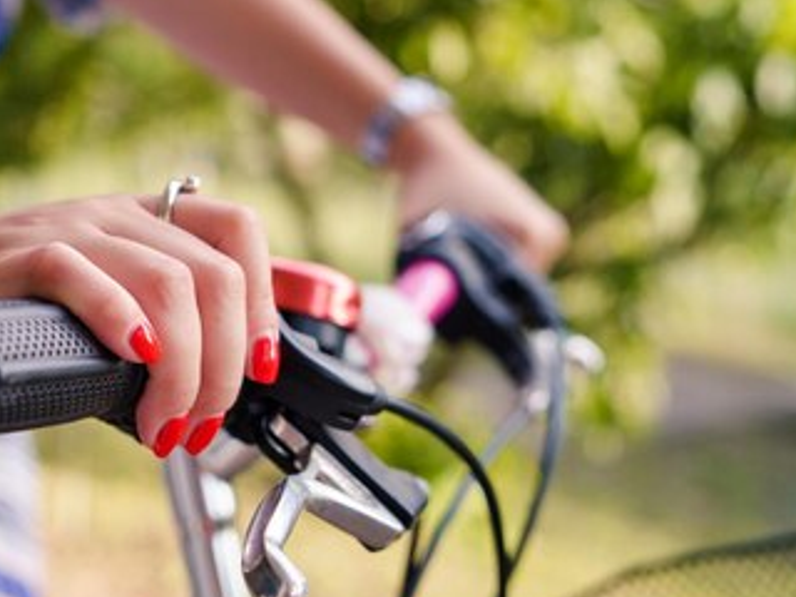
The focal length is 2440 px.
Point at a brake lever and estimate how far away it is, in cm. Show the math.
Position in the image: (334, 503)
Opposite edges: (245, 578), (389, 466)
Apparent size = sqrt((389 - 245)**2 + (578 - 466)**2) = 182 px
Real size ~ 4.7 cm
Depth = focal length * real size / apparent size = 2440 * 4.7 / 182 = 63.0 cm
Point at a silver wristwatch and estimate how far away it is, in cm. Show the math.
Position in the image: (401, 115)
Opposite edges: (361, 155), (434, 85)
Apparent size = sqrt((434 - 361)**2 + (155 - 85)**2) = 101 px
Real size ~ 4.0 cm
Depth = focal length * real size / apparent size = 2440 * 4.0 / 101 = 96.6 cm
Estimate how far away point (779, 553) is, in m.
0.80
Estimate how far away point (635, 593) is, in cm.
81.7
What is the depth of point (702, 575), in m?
0.81
